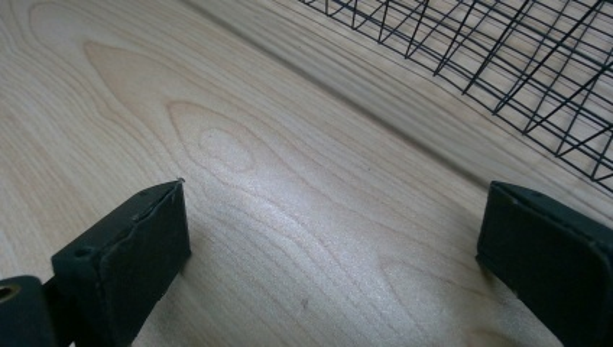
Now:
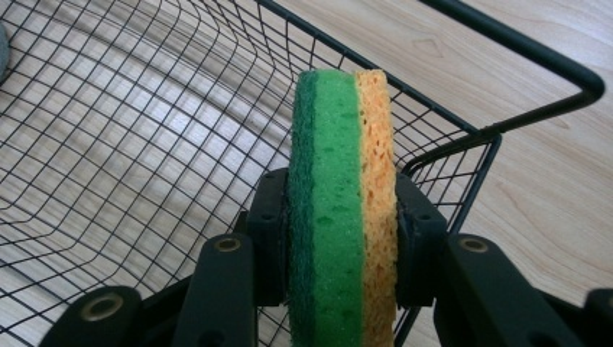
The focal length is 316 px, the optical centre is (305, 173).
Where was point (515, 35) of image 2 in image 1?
moved
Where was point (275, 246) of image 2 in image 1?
moved
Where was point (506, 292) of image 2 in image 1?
on the gripper
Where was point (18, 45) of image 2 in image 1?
out of view
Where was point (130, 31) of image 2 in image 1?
out of view
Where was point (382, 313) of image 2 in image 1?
moved
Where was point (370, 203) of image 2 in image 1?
out of view
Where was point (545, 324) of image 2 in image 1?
on the gripper
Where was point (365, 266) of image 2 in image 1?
out of view
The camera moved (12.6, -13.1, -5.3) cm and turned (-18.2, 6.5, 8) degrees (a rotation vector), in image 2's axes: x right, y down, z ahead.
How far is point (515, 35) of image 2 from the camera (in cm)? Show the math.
In image 1: it moved, so can't triangulate
Depth: about 6.5 cm
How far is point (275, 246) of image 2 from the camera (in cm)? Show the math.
In image 1: it moved, so can't triangulate
Depth: about 7.5 cm
